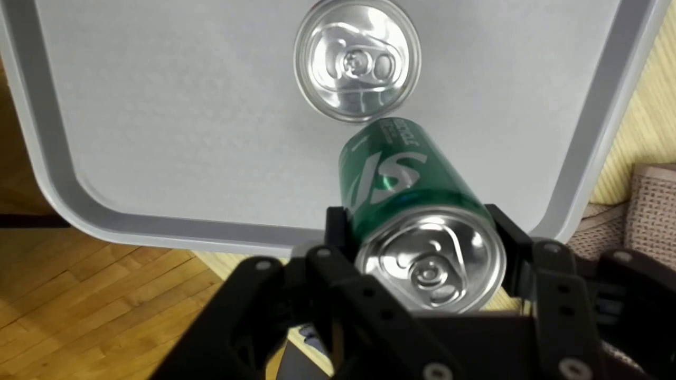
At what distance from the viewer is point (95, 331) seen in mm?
1381

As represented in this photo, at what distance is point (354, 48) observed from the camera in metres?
0.161

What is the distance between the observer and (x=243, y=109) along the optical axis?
0.278 metres

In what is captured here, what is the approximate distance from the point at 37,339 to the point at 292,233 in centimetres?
161.0

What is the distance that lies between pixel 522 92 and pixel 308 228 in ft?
0.626

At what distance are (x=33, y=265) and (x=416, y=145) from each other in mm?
1530

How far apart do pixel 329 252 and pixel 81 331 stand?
1.641 metres

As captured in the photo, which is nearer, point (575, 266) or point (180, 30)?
point (575, 266)

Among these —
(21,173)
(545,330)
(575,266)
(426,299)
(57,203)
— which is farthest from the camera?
(21,173)

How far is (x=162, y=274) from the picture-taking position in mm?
1263

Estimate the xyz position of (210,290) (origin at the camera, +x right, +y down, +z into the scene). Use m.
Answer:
(-0.439, 0.351, 1.290)

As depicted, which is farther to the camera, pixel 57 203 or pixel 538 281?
pixel 57 203

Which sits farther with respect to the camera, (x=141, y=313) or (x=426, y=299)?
(x=141, y=313)

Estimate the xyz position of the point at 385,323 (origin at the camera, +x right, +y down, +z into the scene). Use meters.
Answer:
(0.009, 0.029, 0.081)

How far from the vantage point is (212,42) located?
10.19 inches

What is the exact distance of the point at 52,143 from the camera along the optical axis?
0.284 metres

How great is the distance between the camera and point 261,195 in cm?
30.8

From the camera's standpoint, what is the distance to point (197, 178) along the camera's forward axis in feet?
0.993

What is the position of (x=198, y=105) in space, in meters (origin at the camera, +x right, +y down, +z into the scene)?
(-0.103, -0.058, 0.278)

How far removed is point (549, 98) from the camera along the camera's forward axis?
0.270 m

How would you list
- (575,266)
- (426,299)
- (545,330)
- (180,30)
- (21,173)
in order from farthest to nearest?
(21,173) > (180,30) > (426,299) > (575,266) > (545,330)

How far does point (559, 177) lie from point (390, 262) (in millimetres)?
220

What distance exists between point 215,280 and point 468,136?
1.164 meters
